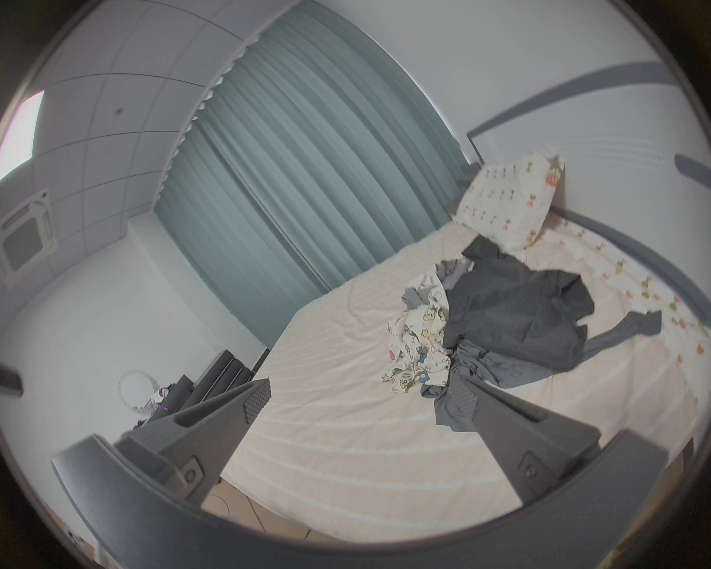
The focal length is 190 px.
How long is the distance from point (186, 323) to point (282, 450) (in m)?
2.75

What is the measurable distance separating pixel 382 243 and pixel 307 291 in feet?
3.14

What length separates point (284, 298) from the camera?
218.1 centimetres

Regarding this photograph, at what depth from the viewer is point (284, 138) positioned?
1.34 metres

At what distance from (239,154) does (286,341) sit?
5.854ft

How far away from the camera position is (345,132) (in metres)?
1.26

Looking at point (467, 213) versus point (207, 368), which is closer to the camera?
point (467, 213)

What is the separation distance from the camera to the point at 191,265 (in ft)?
7.44

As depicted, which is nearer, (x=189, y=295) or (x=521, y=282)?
(x=521, y=282)

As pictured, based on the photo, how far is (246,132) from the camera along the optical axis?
4.403 ft

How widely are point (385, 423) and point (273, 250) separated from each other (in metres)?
1.88

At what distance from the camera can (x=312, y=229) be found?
171.4cm

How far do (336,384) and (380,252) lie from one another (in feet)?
4.17

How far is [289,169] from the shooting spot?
147.4 cm

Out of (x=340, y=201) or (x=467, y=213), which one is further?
(x=340, y=201)

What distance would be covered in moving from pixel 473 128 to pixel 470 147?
23.4 centimetres

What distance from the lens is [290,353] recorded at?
115.0 cm

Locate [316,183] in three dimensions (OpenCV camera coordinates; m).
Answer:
(-0.329, -0.863, 1.504)

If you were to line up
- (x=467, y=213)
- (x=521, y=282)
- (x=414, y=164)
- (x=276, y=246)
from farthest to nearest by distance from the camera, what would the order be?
(x=276, y=246), (x=414, y=164), (x=467, y=213), (x=521, y=282)

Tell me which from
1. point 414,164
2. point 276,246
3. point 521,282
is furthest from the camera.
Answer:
point 276,246

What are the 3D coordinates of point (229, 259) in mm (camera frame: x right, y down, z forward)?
(-1529, -304, 2075)

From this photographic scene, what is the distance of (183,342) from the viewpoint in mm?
2054

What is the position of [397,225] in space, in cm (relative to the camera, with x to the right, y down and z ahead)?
(36.0, -49.8, 156.1)
